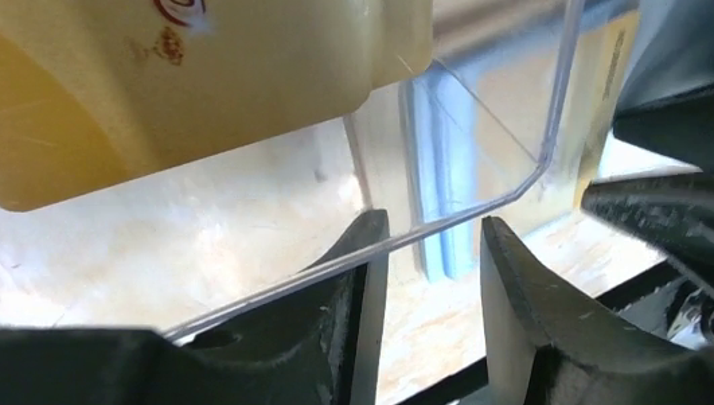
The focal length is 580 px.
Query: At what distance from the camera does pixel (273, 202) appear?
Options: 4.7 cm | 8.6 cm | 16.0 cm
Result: 16.0 cm
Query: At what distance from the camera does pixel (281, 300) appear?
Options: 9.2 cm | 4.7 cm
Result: 9.2 cm
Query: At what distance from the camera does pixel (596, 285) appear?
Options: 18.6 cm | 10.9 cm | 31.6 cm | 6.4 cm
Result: 31.6 cm
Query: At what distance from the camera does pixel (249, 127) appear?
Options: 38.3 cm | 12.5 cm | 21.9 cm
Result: 12.5 cm
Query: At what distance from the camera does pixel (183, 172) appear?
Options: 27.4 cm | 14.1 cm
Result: 14.1 cm
